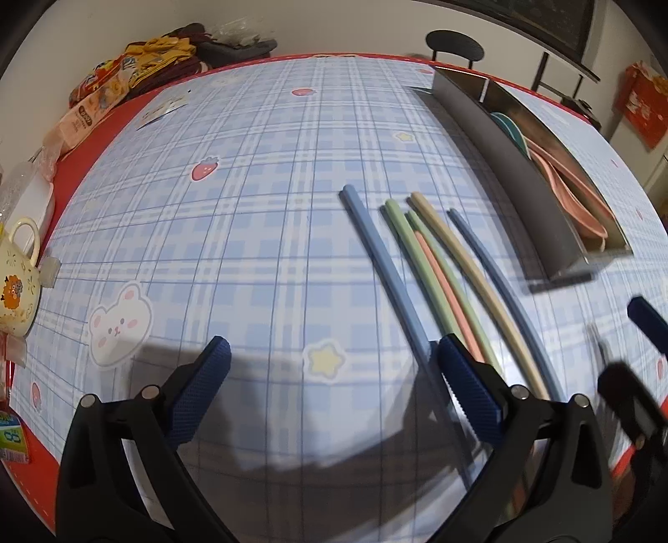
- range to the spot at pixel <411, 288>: 13.1 centimeters
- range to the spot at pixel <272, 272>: 13.7 centimeters
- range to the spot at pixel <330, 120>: 21.4 centimeters
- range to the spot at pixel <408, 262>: 13.9 centimeters
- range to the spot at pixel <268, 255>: 14.2 centimeters
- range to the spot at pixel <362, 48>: 83.0 centimeters
